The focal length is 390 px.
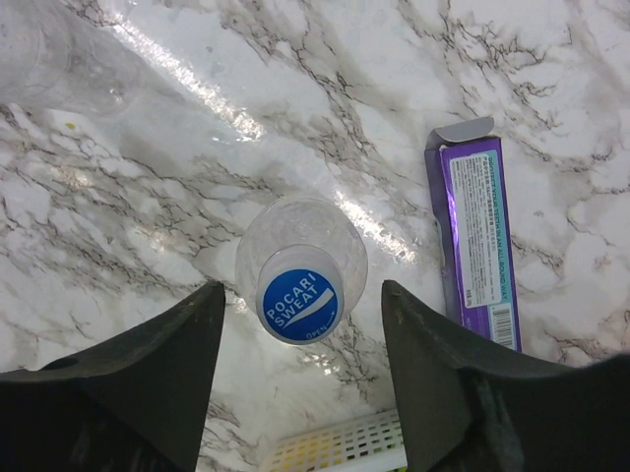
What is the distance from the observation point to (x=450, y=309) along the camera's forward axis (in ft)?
1.11

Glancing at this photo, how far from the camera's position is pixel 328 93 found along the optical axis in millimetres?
318

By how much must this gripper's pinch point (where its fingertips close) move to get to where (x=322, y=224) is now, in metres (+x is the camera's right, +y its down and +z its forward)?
(0.008, -0.026, 0.023)

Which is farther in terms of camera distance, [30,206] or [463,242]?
[30,206]

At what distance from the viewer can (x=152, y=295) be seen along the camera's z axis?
0.34 meters

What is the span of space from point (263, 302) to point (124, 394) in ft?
0.19

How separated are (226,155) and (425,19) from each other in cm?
19.7

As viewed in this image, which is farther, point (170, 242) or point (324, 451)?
point (170, 242)

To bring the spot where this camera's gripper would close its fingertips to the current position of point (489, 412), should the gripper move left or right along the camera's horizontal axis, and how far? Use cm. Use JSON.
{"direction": "right", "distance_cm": 3.1}

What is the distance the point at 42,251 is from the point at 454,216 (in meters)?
0.35

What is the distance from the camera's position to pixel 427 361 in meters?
0.09

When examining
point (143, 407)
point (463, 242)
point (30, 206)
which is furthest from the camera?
point (30, 206)

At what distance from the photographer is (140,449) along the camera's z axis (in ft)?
0.26

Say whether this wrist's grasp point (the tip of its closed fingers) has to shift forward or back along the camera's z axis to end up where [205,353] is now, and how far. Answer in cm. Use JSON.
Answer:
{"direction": "back", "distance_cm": 2.6}

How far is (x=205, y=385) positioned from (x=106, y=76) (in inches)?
10.53

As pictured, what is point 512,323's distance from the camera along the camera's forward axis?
31.5 centimetres

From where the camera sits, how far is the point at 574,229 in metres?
0.34

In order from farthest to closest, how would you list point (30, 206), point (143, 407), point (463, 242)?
point (30, 206) > point (463, 242) > point (143, 407)

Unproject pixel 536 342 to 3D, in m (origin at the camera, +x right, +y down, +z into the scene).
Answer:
(0.207, 0.099, 0.361)

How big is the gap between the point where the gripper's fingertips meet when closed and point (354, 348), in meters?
0.23

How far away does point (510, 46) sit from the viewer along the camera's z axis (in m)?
0.32

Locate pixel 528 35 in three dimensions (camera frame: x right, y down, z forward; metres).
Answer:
(0.174, -0.167, 0.316)

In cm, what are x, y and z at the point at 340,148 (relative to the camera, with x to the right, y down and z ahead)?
(1.9, -7.5, 32.6)

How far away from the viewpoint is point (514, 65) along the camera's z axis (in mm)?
319

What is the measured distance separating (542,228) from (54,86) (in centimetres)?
38.2

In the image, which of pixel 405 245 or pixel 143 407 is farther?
pixel 405 245

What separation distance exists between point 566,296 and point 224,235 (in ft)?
1.04
